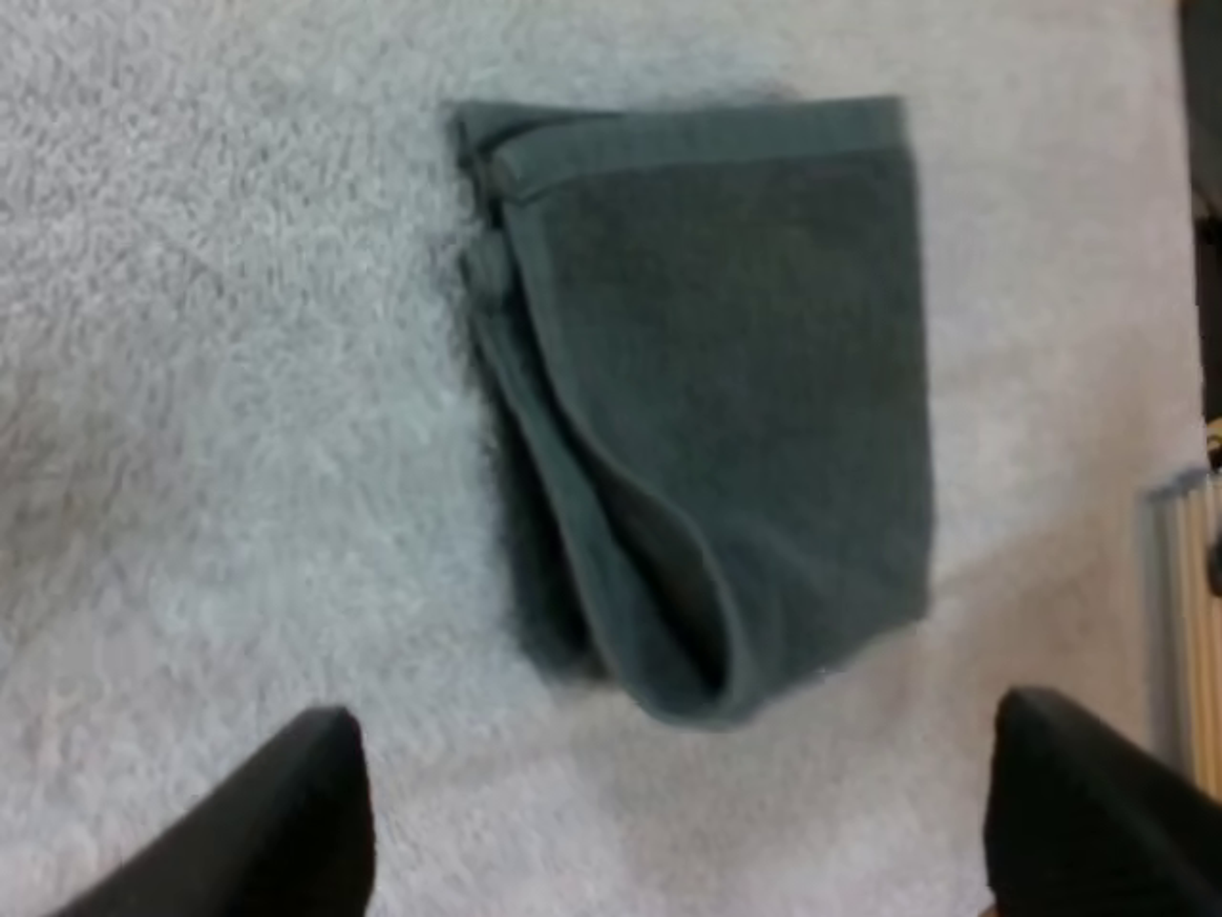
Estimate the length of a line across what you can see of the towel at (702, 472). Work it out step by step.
Physical size ≈ 14.7 cm
Endpoints: (684, 114), (716, 726)
Apparent size = √((716 - 684)² + (726 - 114)²) = 613 px
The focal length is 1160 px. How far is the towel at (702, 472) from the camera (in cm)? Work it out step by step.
Distance = focal length × physical size / apparent size = 1160 × 14.7 / 613 = 27.8 cm
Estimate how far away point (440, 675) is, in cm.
25.4
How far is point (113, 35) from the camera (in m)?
0.209
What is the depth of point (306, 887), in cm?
8.3
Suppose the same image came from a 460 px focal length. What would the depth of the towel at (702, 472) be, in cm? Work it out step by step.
Distance = focal length × physical size / apparent size = 460 × 14.7 / 613 = 11.0 cm
